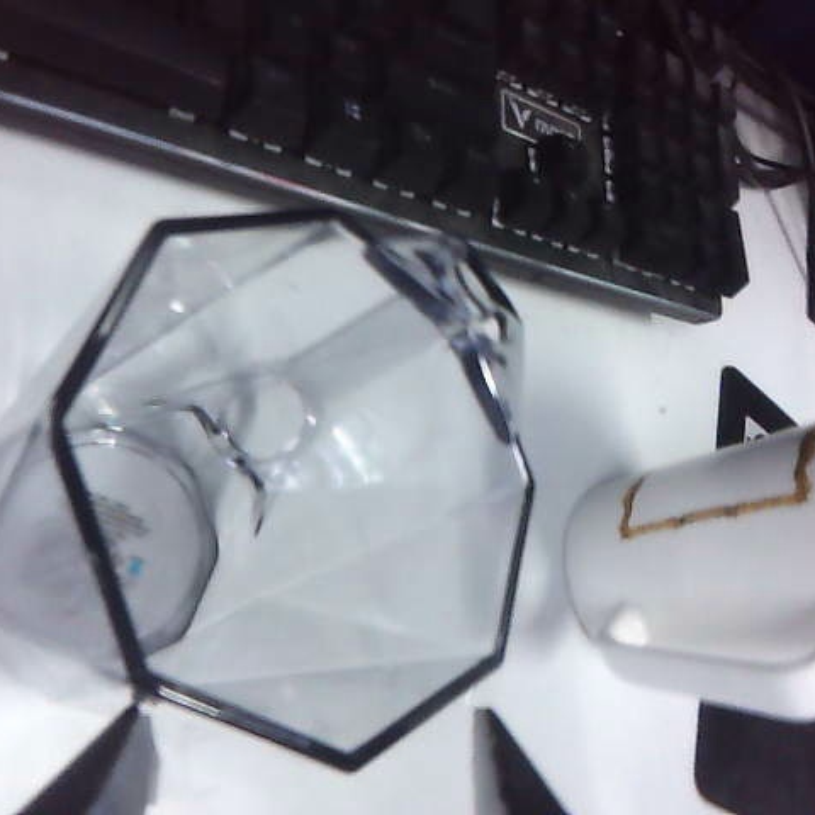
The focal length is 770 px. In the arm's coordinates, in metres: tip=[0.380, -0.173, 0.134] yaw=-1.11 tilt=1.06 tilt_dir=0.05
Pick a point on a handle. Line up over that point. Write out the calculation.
Handle: pixel (814, 686)
Where the gripper would land: (67, 731)
Offset right in the picture ≈ 0.151 m
Offset up in the picture ≈ 0.013 m
Picture right, in the arm's axes = (cos(yaw), sin(yaw)) = (cos(-1.11), sin(-1.11)) = (0.445, -0.896)
Picture up, in the arm's axes = (-sin(yaw), cos(yaw)) = (0.896, 0.445)
Move = offset right × picture right + offset up × picture up = 0.151 × (0.445, -0.896) + 0.013 × (0.896, 0.445) = (0.079, -0.130) m
New position = tip + move = (0.380, -0.173) + (0.079, -0.130) = (0.459, -0.303) m
Distance to move = √(0.079² + (-0.130)²) = 0.152 m
Lined up before moving (within 0.02 m)? 0.152 ≥ 0.02, so no
